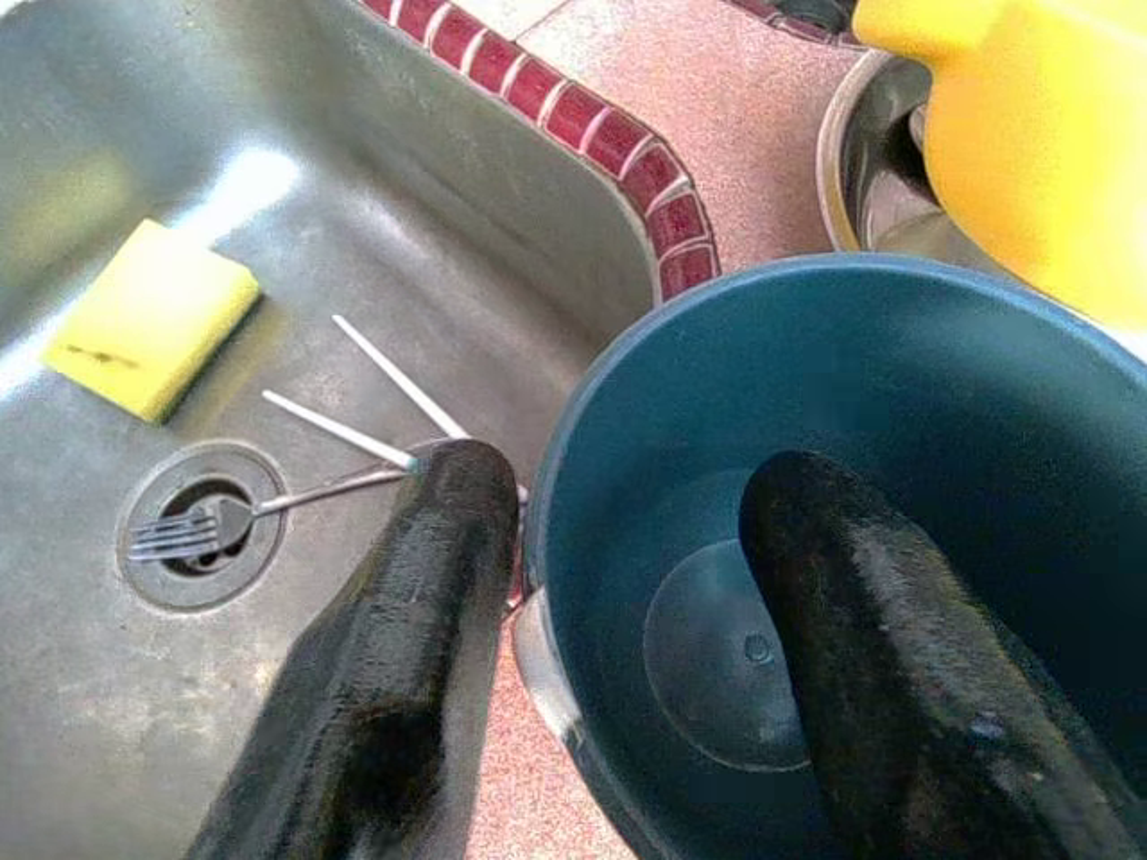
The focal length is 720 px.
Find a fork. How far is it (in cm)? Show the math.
Pixel: (198, 525)
Opposite edges: (127, 555), (389, 468)
Apparent size = √((389 − 127)² + (555 − 468)²) = 276 px
Actual size ≈ 13.9 cm
Depth = focal length × actual size ÷ apparent size = 720 × 13.9 ÷ 276 = 36.3 cm
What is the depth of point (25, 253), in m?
0.353
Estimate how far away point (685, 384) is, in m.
0.106
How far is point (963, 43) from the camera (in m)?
0.134
